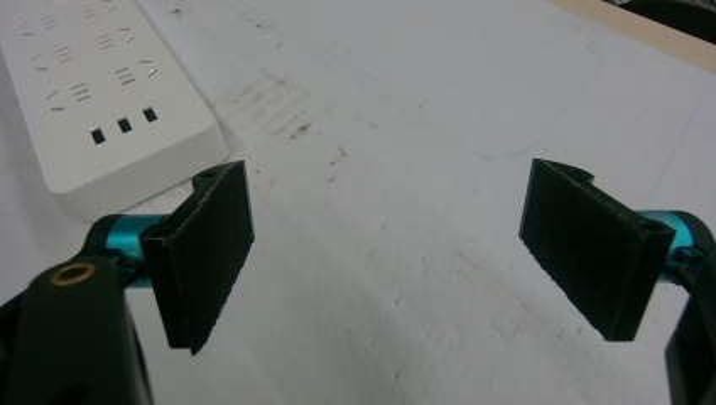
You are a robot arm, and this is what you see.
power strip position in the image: 103,93
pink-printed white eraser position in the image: pink-printed white eraser not visible
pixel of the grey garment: no grey garment in view
